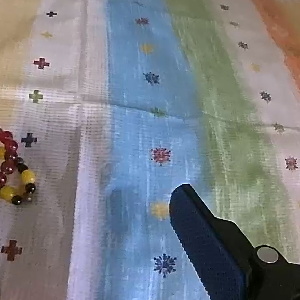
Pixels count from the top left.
Q1. Let me know the depth of pixel (195, 279).
A1. ~27.8 cm.

Q2. How far does pixel (35, 58) lie from the point of view of this shot?
A2. ~36.1 cm.

Q3. What's the camera's distance to pixel (139, 221)?
A3. ~29.5 cm.

